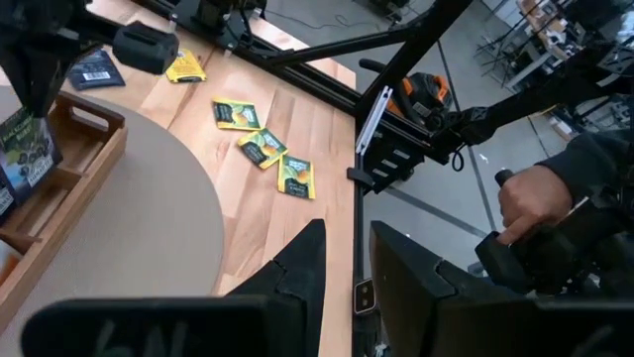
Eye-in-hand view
If you average the pixel positions of the dark blue tea packet at (x=30, y=150) and the yellow packet at (x=295, y=174), is the result to the left or right of the dark blue tea packet at (x=30, y=150)?
1) left
2) right
Answer: 2
Suppose a robot drags the dark blue tea packet at (x=30, y=150) a little to the left. Relative to the image, is that away from the centre or toward the centre?
1) toward the centre
2) away from the centre
Answer: 2
Should a stitched panorama frame go on the right or left edge to reveal more space on the side of the gripper opposite the yellow packet at (x=295, y=174)?
1) left
2) right
Answer: 2
Stretching a string straight from the camera to each, which of the dark blue tea packet at (x=30, y=150) or the yellow packet at (x=295, y=174) needs more string?
1) the yellow packet
2) the dark blue tea packet
Answer: 1
